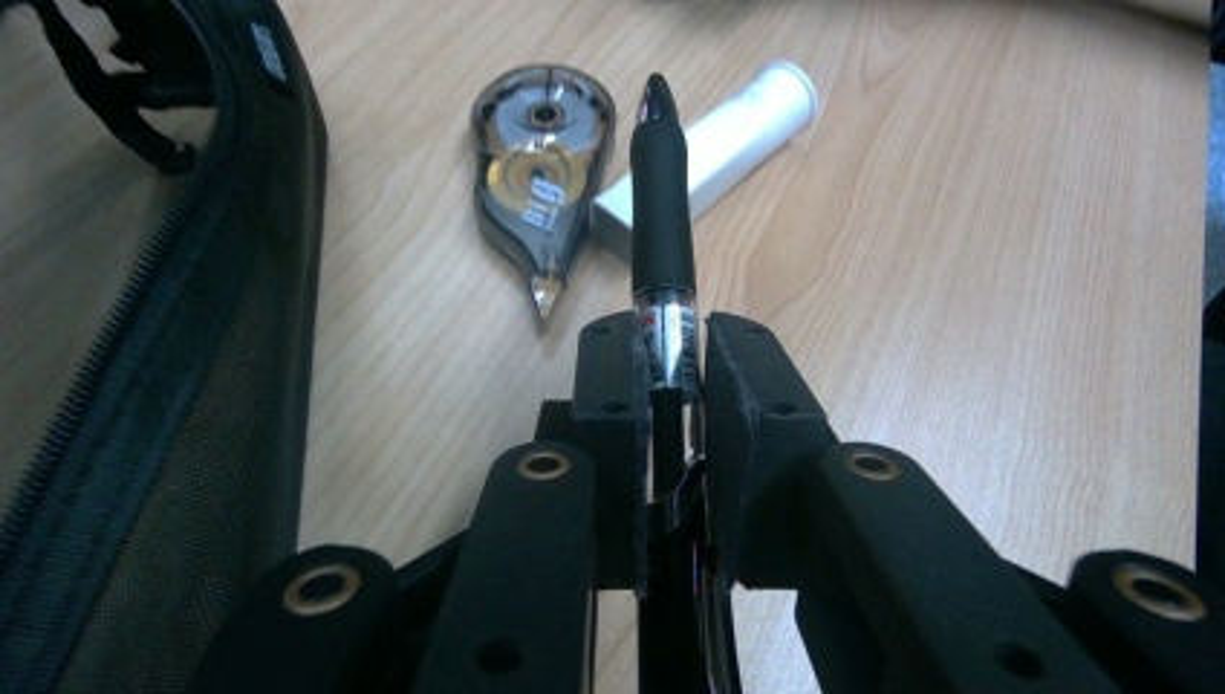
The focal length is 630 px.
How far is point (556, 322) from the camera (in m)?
0.19
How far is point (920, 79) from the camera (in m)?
0.25
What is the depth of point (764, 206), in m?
0.21
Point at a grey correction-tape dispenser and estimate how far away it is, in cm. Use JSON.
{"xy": [535, 166], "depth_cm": 19.9}
